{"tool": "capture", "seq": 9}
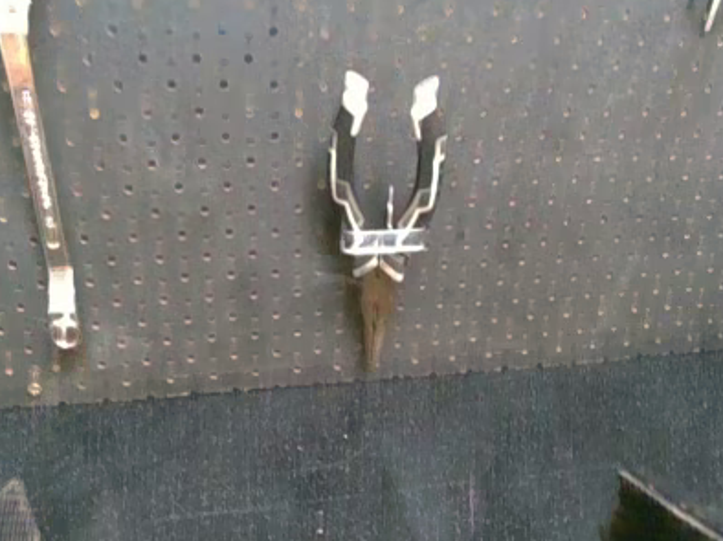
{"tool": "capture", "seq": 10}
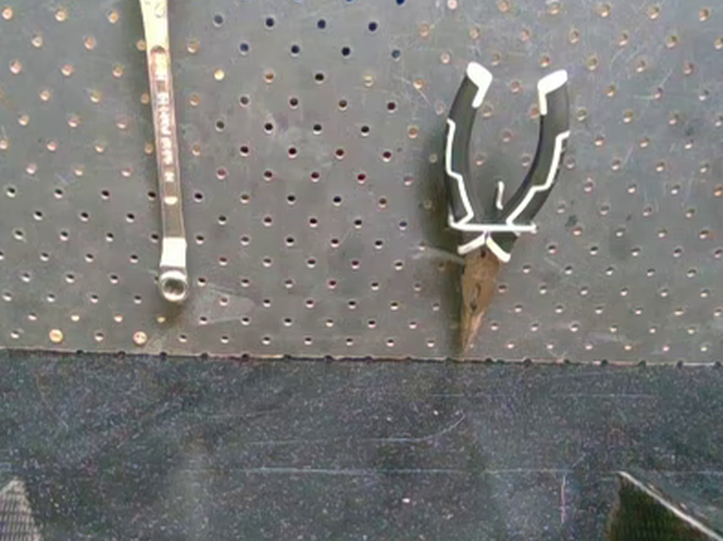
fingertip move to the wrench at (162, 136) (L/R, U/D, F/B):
Left by 0.090 meters, up by 0.009 meters, forward by 0.238 meters.
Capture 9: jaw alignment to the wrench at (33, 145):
Left by 0.142 meters, up by 0.011 meters.
